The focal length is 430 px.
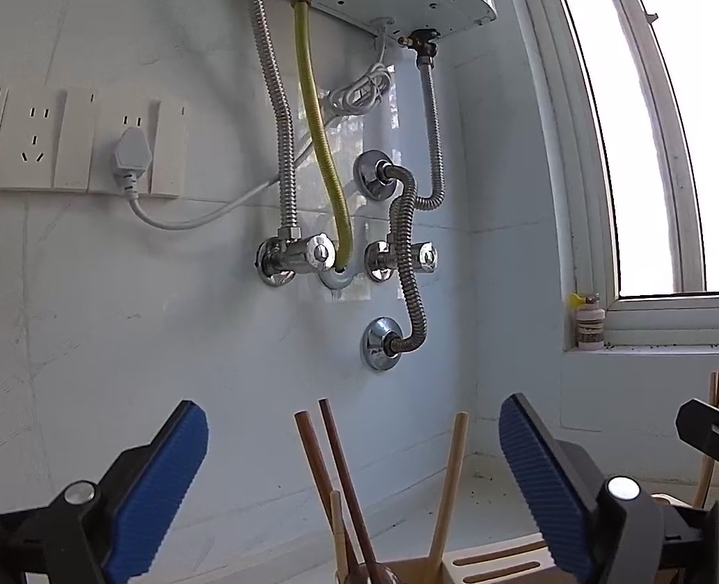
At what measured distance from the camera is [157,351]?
0.333m

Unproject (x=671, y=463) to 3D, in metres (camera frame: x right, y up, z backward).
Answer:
(0.423, -0.231, -0.431)

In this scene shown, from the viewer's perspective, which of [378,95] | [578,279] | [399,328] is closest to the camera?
[378,95]

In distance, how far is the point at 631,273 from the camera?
0.572m

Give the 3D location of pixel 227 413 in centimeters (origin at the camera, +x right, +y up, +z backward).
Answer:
(-12.3, -11.4, -37.5)

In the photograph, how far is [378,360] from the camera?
0.503m

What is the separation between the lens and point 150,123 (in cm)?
31.9

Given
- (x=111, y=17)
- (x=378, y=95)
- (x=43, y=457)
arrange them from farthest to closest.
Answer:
(x=378, y=95)
(x=111, y=17)
(x=43, y=457)

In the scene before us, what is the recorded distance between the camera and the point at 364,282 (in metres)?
0.502

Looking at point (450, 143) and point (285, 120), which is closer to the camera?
point (285, 120)

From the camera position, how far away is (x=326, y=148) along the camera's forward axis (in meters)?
0.404

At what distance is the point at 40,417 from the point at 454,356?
1.771ft

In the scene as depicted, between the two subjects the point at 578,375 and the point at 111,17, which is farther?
the point at 578,375

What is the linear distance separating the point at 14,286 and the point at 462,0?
561 millimetres

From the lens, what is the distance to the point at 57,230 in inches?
10.80

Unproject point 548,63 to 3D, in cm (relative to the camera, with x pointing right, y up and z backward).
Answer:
(32.3, 38.9, -60.3)

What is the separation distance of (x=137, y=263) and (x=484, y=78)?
604 mm

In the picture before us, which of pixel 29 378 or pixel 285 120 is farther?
pixel 285 120

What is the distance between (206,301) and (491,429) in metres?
0.498

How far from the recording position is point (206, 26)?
359mm

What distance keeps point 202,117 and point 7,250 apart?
21.5 cm

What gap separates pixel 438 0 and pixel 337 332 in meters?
0.427

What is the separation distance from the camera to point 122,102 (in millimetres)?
301
